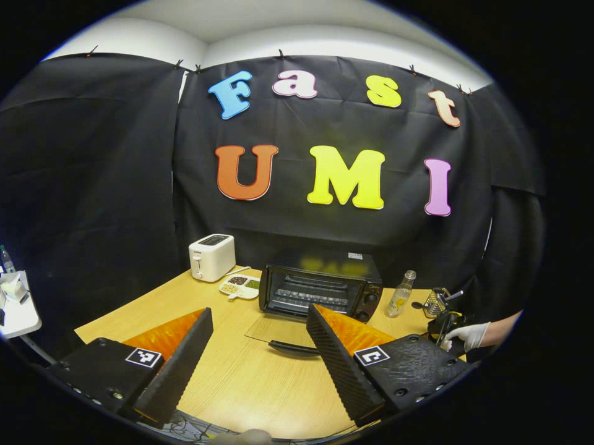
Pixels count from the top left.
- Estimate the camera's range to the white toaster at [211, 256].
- Approximately 24.9 inches
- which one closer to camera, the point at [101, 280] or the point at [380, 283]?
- The point at [380, 283]
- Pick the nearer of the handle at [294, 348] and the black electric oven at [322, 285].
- The handle
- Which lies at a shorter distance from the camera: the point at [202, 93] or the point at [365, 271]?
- The point at [365, 271]
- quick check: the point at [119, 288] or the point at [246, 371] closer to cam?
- The point at [246, 371]
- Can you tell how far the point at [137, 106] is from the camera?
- Approximately 19.4 inches
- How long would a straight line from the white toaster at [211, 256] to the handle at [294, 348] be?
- Approximately 17.5 inches
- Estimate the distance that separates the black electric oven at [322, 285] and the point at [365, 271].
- Approximately 7.1 inches
